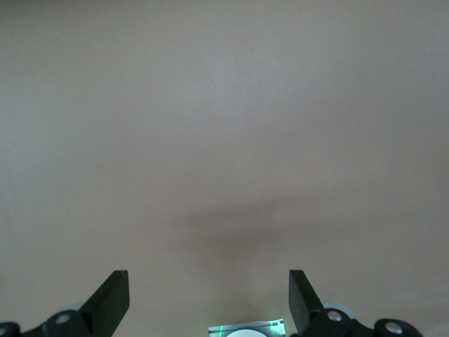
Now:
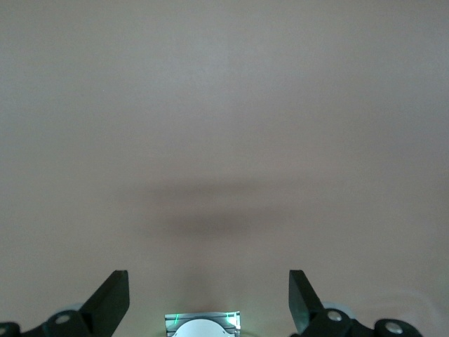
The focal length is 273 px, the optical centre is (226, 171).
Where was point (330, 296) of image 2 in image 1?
[378, 295]
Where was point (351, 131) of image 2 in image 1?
[372, 119]
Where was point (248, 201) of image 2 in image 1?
[276, 203]
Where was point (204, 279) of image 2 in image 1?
[242, 287]
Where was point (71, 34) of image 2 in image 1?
[93, 71]
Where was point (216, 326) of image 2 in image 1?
[260, 335]
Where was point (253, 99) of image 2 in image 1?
[266, 102]
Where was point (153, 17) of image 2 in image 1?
[162, 42]
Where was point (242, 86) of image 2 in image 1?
[253, 92]
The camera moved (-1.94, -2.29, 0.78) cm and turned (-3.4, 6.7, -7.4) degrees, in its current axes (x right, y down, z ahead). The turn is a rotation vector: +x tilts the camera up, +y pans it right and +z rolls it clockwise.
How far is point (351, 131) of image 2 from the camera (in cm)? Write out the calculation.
In image 1: (372, 119)
Lens distortion: small
Without the rotation = (372, 119) rotated by (3.4, -6.7, 7.4) degrees = (341, 122)
Disparity in x = 341 - 351 = -10 px
Pixels from centre = 341 - 226 = 115 px
Depth = (focal length * move right - pixels from centre * move ahead) / disparity = (273 * (-1.94) - 115 * 0.78) / (-10) = (-529.62 - 89.7) / (-10) = -619.32 / (-10) = 61.9 cm
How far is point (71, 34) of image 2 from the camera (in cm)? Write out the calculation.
In image 1: (93, 71)
Lens distortion: small
Without the rotation = (93, 71) rotated by (3.4, -6.7, 7.4) degrees = (64, 25)
Disparity in y = 25 - 34 = -9 px, too small to triangulate
Estimated depth ~ 55.5 cm
